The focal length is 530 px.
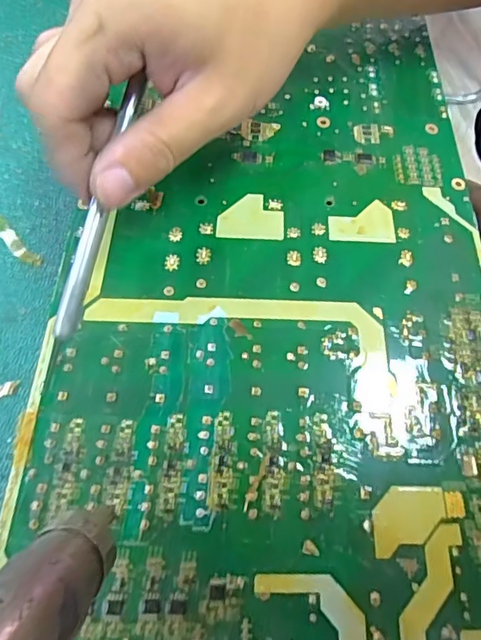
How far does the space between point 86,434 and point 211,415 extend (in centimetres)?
4.7

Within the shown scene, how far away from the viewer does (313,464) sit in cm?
21.3

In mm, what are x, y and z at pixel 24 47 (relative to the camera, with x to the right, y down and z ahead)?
(-149, -190, 341)

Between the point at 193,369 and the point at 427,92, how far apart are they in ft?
0.695

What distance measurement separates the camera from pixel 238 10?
0.172m

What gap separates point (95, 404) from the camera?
22.0 cm

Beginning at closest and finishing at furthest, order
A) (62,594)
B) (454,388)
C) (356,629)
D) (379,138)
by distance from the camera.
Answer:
(62,594) < (356,629) < (454,388) < (379,138)

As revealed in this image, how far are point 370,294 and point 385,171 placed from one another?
0.236ft

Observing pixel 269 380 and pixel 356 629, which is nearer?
pixel 356 629

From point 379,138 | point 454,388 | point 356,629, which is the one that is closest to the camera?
point 356,629

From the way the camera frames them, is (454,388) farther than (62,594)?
Yes

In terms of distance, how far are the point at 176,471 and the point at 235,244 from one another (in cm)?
9.8

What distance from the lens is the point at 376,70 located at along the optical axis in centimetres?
29.0

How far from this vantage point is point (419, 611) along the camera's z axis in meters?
0.198

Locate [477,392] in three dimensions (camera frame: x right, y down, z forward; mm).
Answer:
(99, 27, 223)

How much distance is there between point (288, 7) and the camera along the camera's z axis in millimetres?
185

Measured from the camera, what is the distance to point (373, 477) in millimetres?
213

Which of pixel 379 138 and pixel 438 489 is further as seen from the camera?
pixel 379 138

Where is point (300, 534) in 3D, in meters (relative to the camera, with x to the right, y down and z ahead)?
(0.022, 0.071, 0.205)

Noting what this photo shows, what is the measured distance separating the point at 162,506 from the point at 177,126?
13.8 cm

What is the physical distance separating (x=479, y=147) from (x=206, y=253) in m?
0.505

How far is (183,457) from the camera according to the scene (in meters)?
0.214

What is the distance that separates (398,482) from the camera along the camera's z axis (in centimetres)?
21.2
